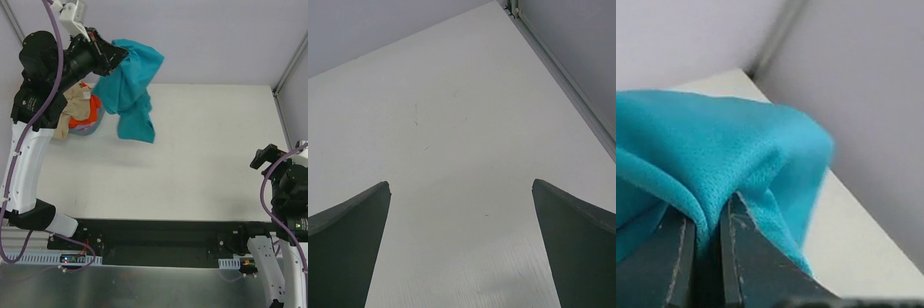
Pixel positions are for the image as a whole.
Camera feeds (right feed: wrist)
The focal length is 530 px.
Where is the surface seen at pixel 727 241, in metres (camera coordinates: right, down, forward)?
(-0.009, 0.017, 0.103)

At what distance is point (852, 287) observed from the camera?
0.82 meters

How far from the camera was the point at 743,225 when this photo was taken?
0.11 metres

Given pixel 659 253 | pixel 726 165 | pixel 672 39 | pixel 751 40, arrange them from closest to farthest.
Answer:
1. pixel 659 253
2. pixel 726 165
3. pixel 672 39
4. pixel 751 40

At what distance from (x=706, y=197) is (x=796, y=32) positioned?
0.94 meters

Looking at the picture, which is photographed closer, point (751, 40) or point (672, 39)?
point (672, 39)

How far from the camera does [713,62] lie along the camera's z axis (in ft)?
3.04

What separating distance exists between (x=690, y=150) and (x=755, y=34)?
2.767ft

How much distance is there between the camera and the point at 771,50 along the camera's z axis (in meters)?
1.04

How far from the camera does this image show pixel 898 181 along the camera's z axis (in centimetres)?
99.1

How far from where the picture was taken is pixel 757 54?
1012mm

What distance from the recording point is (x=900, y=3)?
876 millimetres

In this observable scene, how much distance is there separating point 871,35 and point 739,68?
253mm

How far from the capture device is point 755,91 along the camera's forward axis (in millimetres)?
1009

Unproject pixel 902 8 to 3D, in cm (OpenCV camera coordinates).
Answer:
(21.3, -23.7, 87.8)

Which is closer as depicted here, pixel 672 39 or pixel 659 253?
pixel 659 253

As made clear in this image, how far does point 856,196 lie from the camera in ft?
3.46

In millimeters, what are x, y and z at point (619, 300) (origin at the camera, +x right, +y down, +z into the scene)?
(-21, 21, 72)

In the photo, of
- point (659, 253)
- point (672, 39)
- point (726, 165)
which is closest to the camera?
point (659, 253)

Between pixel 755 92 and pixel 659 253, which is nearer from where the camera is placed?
pixel 659 253

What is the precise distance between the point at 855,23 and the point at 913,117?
19.4 centimetres

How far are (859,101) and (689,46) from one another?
34.1 centimetres

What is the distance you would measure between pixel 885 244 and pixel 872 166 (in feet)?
0.55
